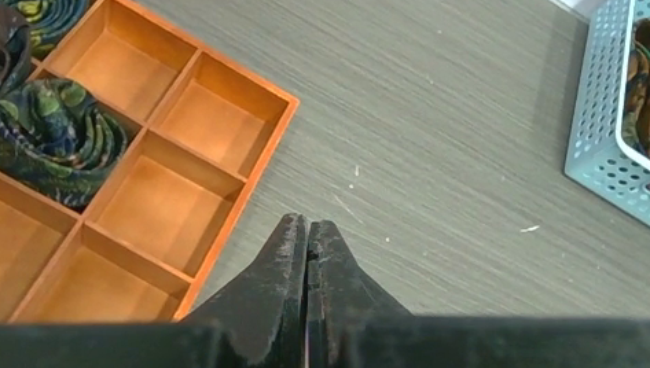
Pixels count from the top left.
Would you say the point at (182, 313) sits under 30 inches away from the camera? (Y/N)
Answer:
Y.
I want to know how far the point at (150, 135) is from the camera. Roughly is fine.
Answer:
17 inches.
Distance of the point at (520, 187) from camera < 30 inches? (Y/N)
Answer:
Y.
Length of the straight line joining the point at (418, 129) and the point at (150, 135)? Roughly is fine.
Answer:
10 inches.
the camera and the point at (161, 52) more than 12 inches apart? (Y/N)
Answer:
Y.
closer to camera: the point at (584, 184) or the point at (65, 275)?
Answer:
The point at (65, 275).
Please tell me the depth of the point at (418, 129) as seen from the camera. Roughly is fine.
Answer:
23 inches.
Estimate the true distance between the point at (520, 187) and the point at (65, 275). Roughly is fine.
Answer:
17 inches.
